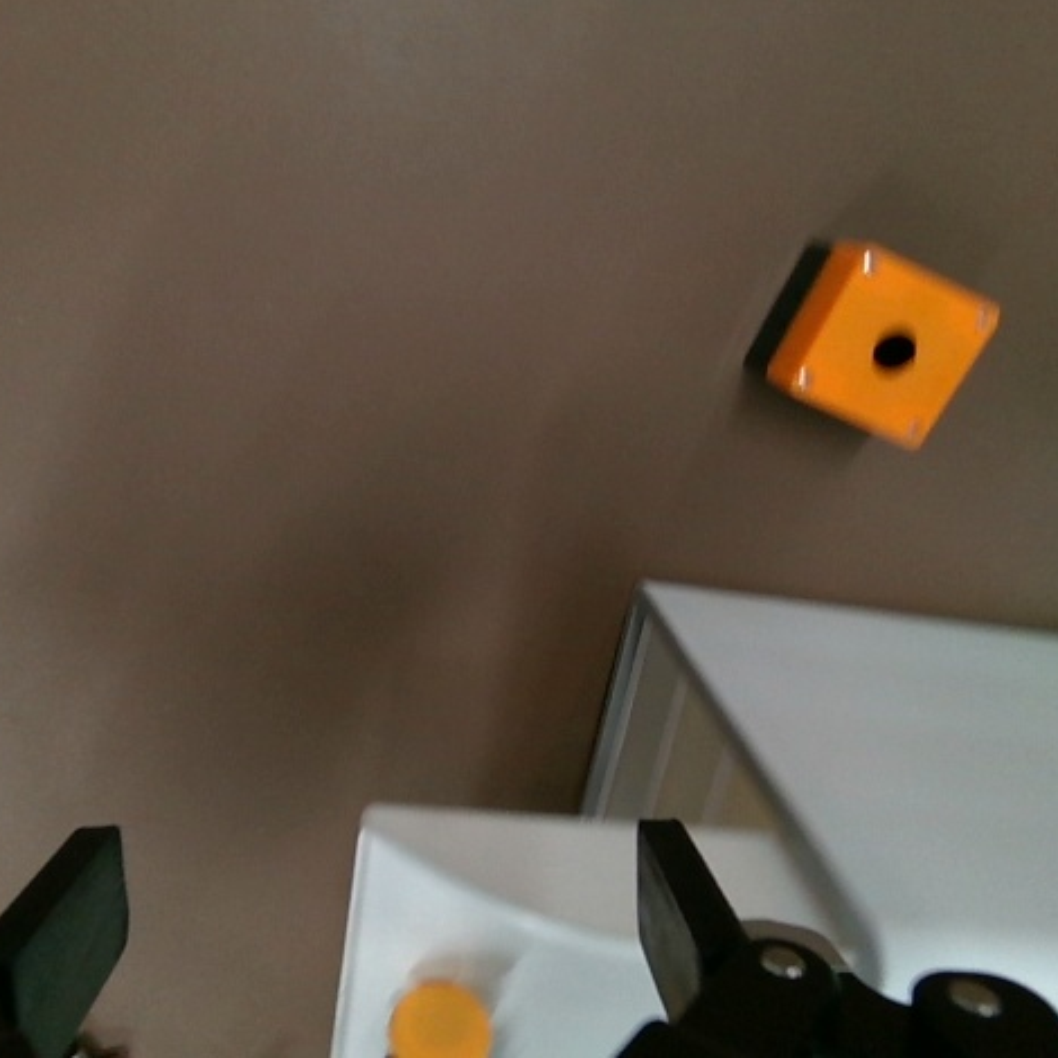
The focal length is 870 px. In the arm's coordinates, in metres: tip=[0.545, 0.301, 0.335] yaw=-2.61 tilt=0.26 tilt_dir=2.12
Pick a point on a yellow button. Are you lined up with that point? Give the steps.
Yellow button: pixel (442, 1023)
Going straight down, the gripper lands at: (409, 401)
Offset right in the picture ~ 0.010 m
Offset up in the picture ~ -0.150 m
Picture right, in the arm's axes = (cos(yaw), sin(yaw)) = (cos(-2.61), sin(-2.61)) = (-0.862, -0.507)
Picture up, in the arm's axes = (-sin(yaw), cos(yaw)) = (0.507, -0.862)
Move = offset right * picture right + offset up * picture up = 0.010 * (-0.862, -0.507) + (-0.150) * (0.507, -0.862) = (-0.085, 0.124) m
New position = tip + move = (0.545, 0.301) + (-0.085, 0.124) = (0.460, 0.425) m
Distance to move = sqrt((-0.085)**2 + 0.124**2) = 0.150 m
Lined up (within 0.02 m)? 0.150 >= 0.02, so no
